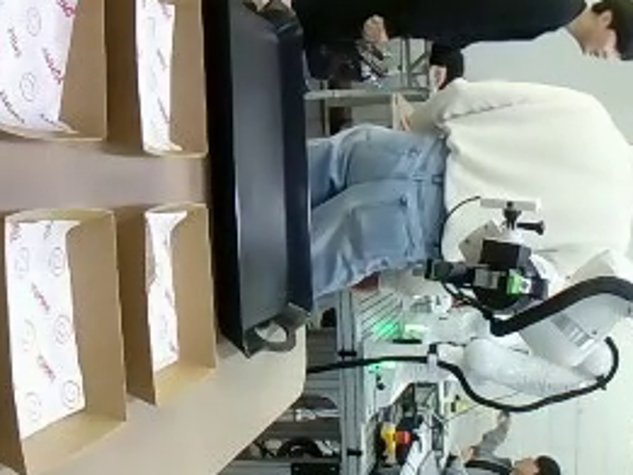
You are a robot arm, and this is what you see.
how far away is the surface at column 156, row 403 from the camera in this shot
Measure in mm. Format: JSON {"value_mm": 622}
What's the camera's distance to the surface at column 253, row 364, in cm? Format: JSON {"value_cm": 93.9}
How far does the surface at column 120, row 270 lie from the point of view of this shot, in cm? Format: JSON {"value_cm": 62.1}
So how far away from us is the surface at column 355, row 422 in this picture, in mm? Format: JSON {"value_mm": 2570}
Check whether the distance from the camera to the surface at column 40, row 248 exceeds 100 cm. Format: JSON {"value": false}
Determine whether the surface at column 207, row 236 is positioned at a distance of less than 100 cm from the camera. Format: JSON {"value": true}
